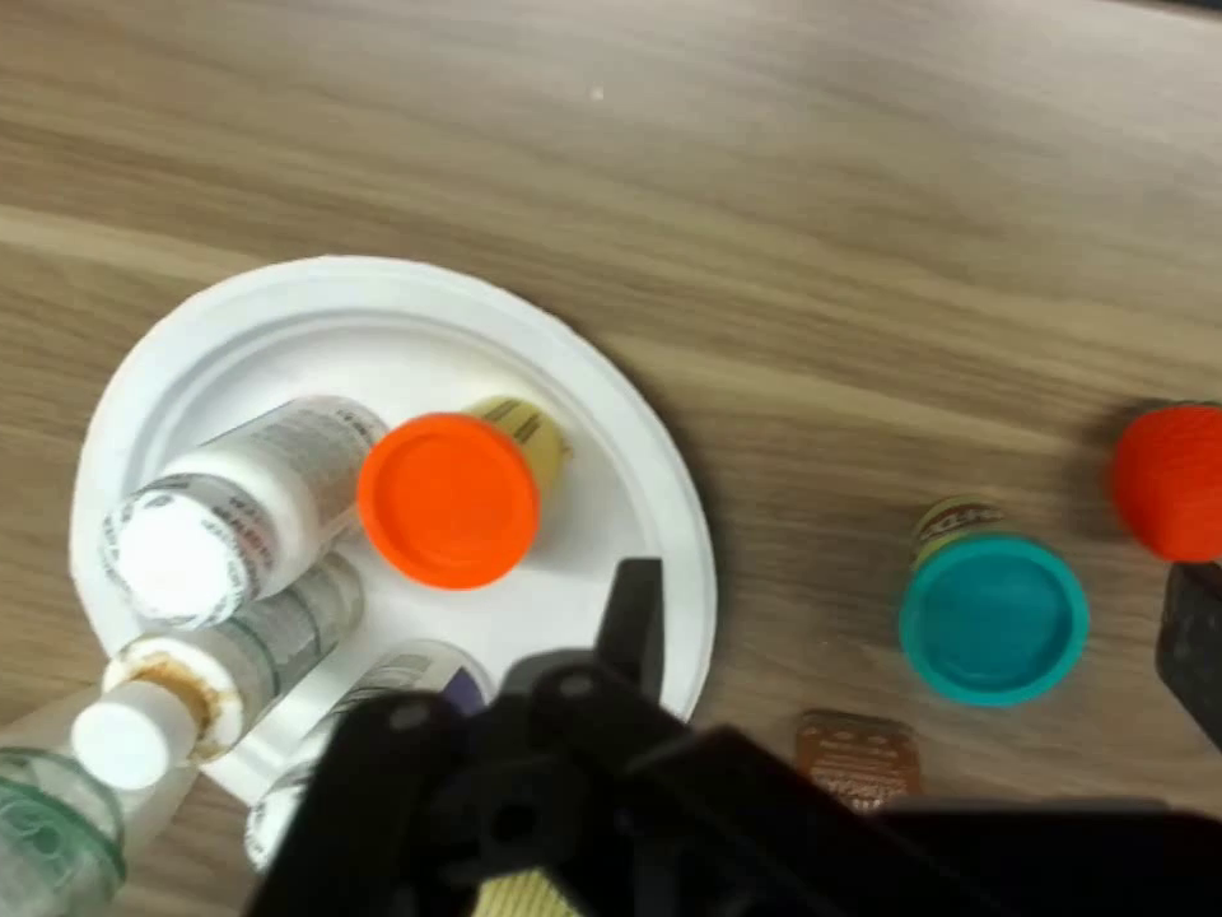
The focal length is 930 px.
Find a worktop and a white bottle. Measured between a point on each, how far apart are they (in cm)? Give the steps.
Worktop: pixel (889, 167), depth: about 27.7 cm
White bottle: pixel (255, 502), depth: about 25.2 cm
Offset in the image plane: about 20.1 cm
Depth offset = 27.7 - 25.2 = 2.5 cm
Total distance = sqrt(offset in the image plane^2 + depth offset^2) = sqrt(20.1^2 + 2.5^2) = 20.3 cm
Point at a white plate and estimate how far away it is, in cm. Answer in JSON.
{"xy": [675, 510], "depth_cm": 29.6}
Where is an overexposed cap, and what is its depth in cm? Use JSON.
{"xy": [177, 554], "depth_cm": 24.1}
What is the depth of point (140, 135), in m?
0.295
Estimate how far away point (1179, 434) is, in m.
0.260
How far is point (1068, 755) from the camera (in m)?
0.330
